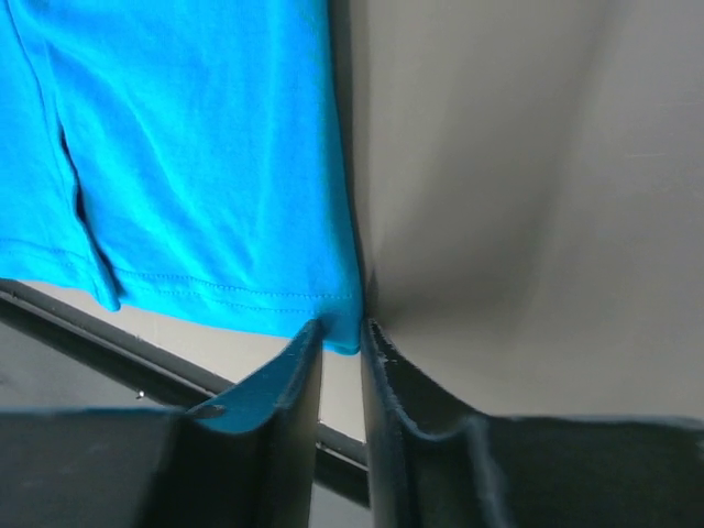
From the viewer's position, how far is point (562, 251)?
0.373 feet

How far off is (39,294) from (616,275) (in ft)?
0.98

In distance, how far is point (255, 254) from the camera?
5.86 inches

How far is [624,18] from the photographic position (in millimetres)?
88

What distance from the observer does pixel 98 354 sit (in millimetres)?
250

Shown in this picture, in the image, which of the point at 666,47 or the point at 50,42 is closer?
the point at 666,47

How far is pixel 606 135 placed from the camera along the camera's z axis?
9.8cm

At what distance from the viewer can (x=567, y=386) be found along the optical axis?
130 millimetres

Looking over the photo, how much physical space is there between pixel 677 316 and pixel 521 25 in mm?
81

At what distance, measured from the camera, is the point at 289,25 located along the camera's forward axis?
0.11m

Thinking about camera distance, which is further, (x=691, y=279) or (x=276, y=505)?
(x=691, y=279)

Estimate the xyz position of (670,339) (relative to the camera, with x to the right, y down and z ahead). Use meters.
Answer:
(0.084, 0.019, 0.112)

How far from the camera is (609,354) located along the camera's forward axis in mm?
120

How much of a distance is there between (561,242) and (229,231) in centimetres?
10.5

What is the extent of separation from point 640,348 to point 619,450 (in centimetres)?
10.3

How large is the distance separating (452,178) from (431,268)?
0.03m

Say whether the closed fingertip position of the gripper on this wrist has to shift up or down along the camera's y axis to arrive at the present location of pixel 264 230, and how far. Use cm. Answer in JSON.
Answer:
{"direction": "up", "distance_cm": 3.2}

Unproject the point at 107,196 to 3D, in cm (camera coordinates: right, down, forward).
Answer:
(-9.7, -2.8, 17.0)

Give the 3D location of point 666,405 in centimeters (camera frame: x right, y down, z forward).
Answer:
(8.8, 3.9, 12.0)

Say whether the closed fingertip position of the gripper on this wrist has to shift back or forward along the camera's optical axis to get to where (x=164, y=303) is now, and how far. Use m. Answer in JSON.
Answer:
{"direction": "forward", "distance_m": 0.030}

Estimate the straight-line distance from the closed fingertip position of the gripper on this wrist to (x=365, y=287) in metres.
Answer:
0.02

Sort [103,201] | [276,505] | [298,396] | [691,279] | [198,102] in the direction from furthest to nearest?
1. [103,201]
2. [198,102]
3. [691,279]
4. [298,396]
5. [276,505]

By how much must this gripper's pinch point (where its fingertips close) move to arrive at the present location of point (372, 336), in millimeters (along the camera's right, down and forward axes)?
(10, -1, -26)

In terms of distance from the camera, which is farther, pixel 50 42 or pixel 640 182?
pixel 50 42

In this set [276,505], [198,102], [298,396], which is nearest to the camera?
[276,505]

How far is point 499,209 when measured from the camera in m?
0.12

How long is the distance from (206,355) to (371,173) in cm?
12.8
